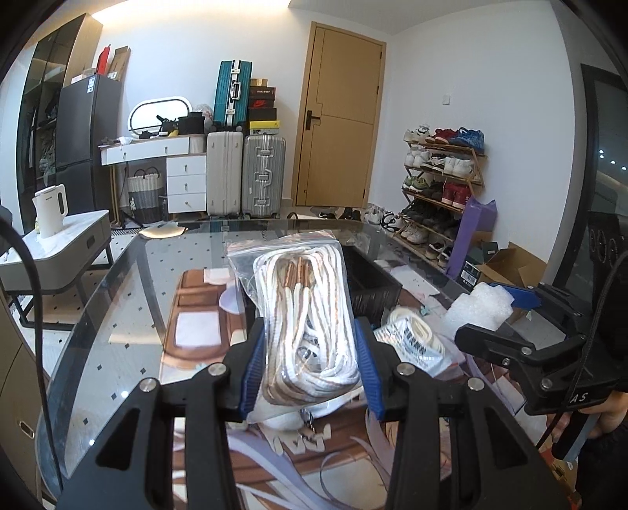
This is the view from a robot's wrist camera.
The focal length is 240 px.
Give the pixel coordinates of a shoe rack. x=442, y=188
